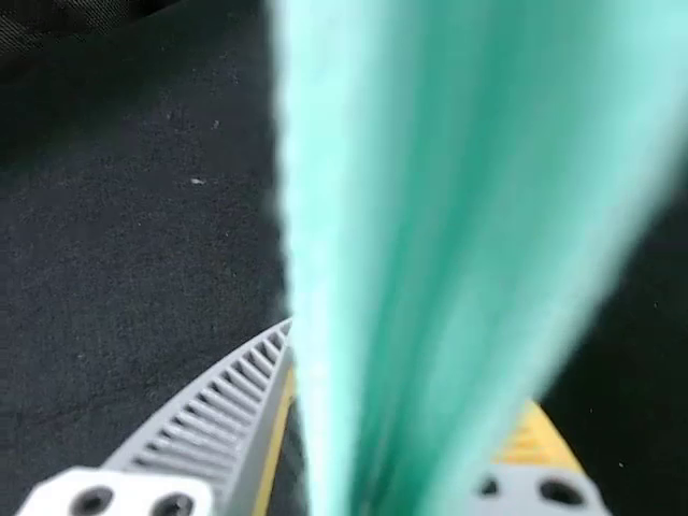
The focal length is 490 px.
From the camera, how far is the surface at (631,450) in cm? The depth is 20.1 centimetres.
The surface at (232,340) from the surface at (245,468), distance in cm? About 17.7 centimetres apart.
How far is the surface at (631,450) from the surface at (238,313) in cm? Just about 19.0 centimetres.
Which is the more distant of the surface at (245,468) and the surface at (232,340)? It's the surface at (232,340).
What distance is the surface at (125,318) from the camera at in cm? 27.3 centimetres or so.
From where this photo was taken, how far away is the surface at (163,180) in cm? 32.5 centimetres or so.
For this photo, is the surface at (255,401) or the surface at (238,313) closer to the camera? The surface at (255,401), it seems.
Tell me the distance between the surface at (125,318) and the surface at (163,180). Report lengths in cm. About 9.9 centimetres apart.
